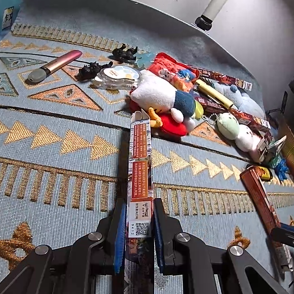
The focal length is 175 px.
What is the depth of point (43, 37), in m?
0.224
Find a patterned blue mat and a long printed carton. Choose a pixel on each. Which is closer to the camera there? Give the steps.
Patterned blue mat: pixel (26, 196), depth ~ 10.4 cm
Long printed carton: pixel (140, 168), depth ~ 12.7 cm
Compare the depths: 10.4 < 12.7
Closer to the camera: patterned blue mat
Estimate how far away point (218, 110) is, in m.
0.261
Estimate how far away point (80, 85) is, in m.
0.193
